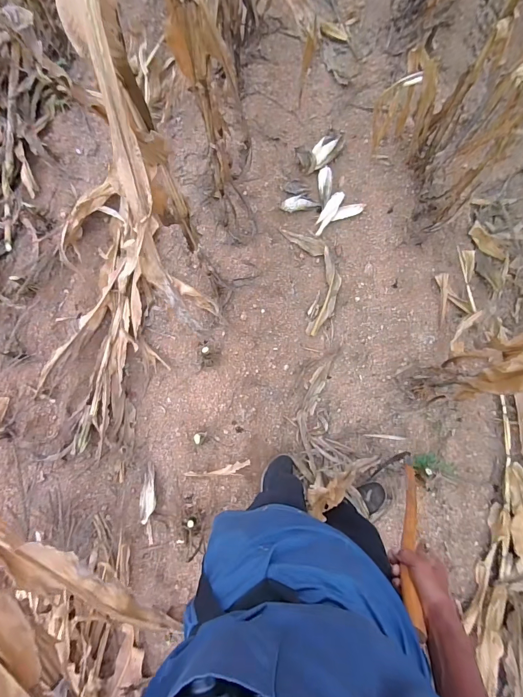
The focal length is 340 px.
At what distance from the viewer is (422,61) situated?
116.6 cm

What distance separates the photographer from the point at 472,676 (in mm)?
464

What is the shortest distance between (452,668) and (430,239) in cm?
147.2

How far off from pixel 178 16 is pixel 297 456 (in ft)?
4.601

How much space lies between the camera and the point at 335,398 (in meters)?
1.480

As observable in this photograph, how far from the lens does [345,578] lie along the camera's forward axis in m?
0.440

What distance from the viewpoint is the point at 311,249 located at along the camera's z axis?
161.0 cm

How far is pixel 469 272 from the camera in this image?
1.453m

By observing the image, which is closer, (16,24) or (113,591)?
(16,24)

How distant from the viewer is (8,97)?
1.577 meters

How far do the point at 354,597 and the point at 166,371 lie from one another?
1167 millimetres

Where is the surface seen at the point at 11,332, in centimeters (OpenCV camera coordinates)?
(-102.1, -6.5, 140.2)

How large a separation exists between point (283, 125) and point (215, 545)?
5.943ft

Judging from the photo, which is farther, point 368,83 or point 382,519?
point 368,83

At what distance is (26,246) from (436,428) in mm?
1961

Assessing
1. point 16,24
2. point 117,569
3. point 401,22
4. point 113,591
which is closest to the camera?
point 16,24

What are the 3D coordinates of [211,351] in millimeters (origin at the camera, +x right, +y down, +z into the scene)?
(-204, 11, 1395)

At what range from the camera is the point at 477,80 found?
113.4cm

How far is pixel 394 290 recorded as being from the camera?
59.08 inches

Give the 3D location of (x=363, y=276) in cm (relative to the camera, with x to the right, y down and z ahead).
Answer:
(45.6, -32.2, 153.6)

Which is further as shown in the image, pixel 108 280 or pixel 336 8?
pixel 336 8

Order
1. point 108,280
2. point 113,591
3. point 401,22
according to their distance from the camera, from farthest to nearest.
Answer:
1. point 401,22
2. point 108,280
3. point 113,591

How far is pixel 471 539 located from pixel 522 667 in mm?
438
